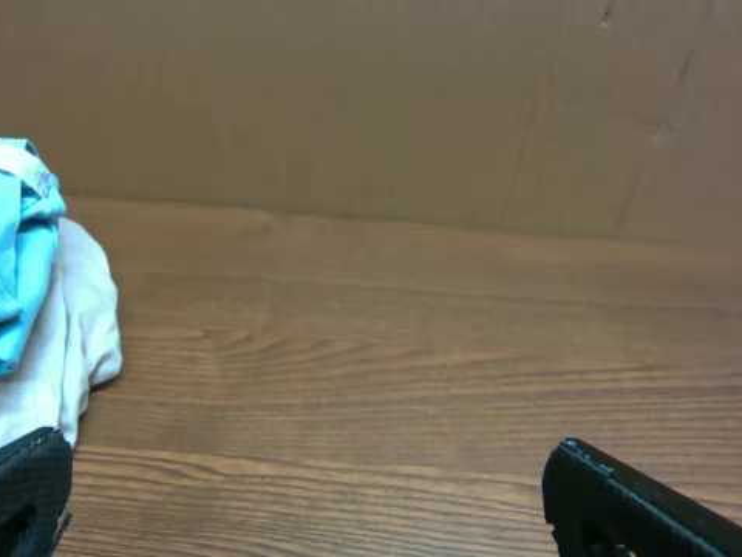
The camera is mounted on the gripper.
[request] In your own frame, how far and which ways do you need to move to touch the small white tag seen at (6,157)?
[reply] That's 19.1 cm to the left, 0.4 cm up and 24.2 cm forward.
